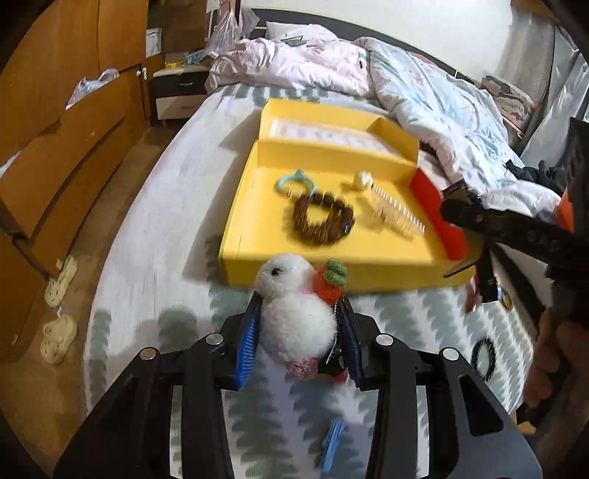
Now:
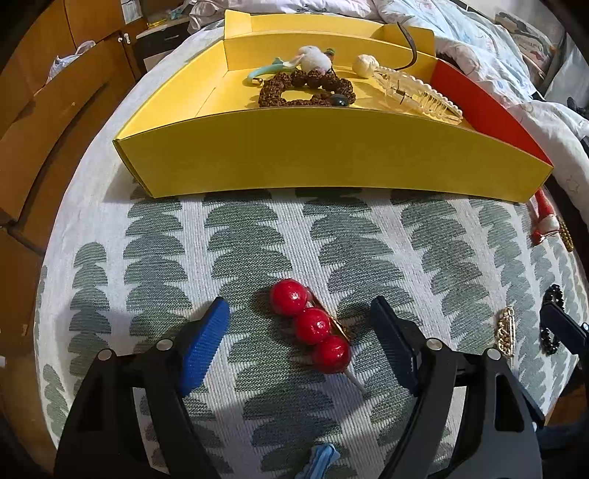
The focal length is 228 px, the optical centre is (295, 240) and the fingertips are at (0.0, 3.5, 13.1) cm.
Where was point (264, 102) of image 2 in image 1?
[299, 225]
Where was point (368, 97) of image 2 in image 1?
[363, 214]
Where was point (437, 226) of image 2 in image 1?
[395, 308]
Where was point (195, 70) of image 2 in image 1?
[245, 180]
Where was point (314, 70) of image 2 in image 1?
[328, 194]
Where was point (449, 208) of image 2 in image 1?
[404, 297]
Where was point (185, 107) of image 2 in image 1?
[242, 215]
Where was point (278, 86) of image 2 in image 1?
[305, 208]
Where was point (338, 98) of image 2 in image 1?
[345, 226]
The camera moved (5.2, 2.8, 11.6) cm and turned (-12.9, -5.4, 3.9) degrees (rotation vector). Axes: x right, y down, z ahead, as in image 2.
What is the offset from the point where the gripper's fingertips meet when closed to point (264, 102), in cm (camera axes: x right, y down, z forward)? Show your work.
Match in image 1: (299, 225)
Lens distortion: too large to triangulate
Depth ~ 15.9 cm
Right of the camera ~ -2.5 cm
Down from the camera ~ -11.1 cm
From the fingertips = (right, down, depth) - fingertips = (-2.5, -11.1, 15.9) - (0.0, 3.5, 13.1) = (-2.5, -14.6, 2.8) cm
Would the fingertips close on that exact spot? no
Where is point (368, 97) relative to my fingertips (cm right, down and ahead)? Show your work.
Match in image 1: (363, 214)
Lens distortion: too large to triangulate
Depth ~ 19.3 cm
Right of the camera ~ 7.5 cm
Down from the camera ~ -14.7 cm
From the fingertips = (right, down, depth) - fingertips = (7.5, -14.7, 19.3) - (0.0, 3.5, 13.1) = (7.5, -18.2, 6.2) cm
Would the fingertips close on that exact spot? no
